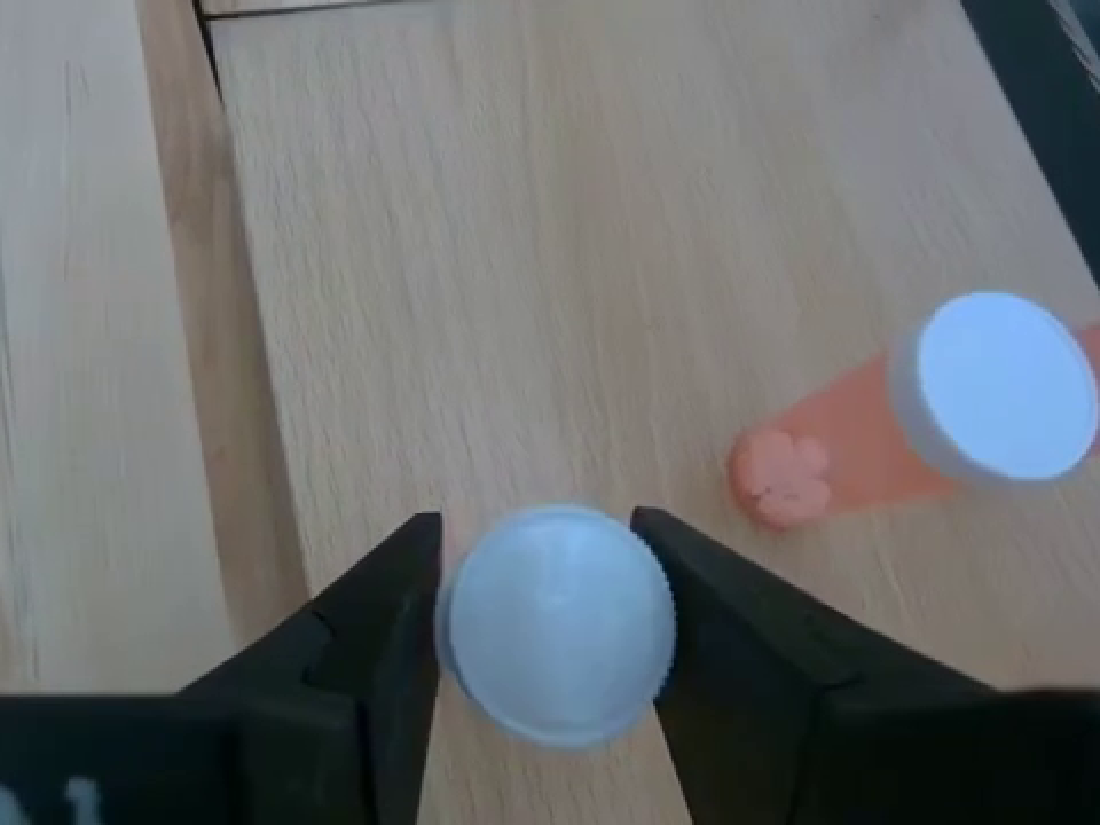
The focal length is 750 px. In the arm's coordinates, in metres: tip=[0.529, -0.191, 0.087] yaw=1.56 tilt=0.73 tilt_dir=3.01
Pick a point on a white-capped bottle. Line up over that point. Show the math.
White-capped bottle: pixel (555, 624)
Where the gripper would land: (540, 543)
Error right in the picture: about -0.005 m, after correcting for the viewing angle (in raw pixels, the point is right of the landing spot)
Error up in the picture: about -0.014 m
Picture right, in the arm's axes = (cos(yaw), sin(yaw)) = (cos(1.56), sin(1.56)) = (0.011, 1.000)
Picture up, in the arm's axes = (-sin(yaw), cos(yaw)) = (-1.000, 0.011)
Move = error right * picture right + error up * picture up = -0.005 * (0.011, 1.000) + (-0.014) * (-1.000, 0.011) = (0.014, -0.005) m
New position = tip + move = (0.529, -0.191) + (0.014, -0.005) = (0.543, -0.196) m
Distance to move = sqrt(0.014^2 + (-0.005)^2) = 0.015 m
Lined up before moving (within 0.02 m)? 0.015 < 0.02, so yes
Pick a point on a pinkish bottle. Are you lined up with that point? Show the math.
Pinkish bottle: pixel (917, 425)
Where the gripper would land: (540, 543)
Error right in the picture: about 0.046 m
Error up in the picture: about 0.012 m
Picture right, in the arm's axes = (cos(yaw), sin(yaw)) = (cos(1.56), sin(1.56)) = (0.011, 1.000)
Picture up, in the arm's axes = (-sin(yaw), cos(yaw)) = (-1.000, 0.011)
Move = error right * picture right + error up * picture up = 0.046 * (0.011, 1.000) + 0.012 * (-1.000, 0.011) = (-0.011, 0.046) m
New position = tip + move = (0.529, -0.191) + (-0.011, 0.046) = (0.518, -0.145) m
Distance to move = sqrt((-0.011)^2 + 0.046^2) = 0.047 m
Lined up (within 0.02 m)? 0.047 >= 0.02, so no
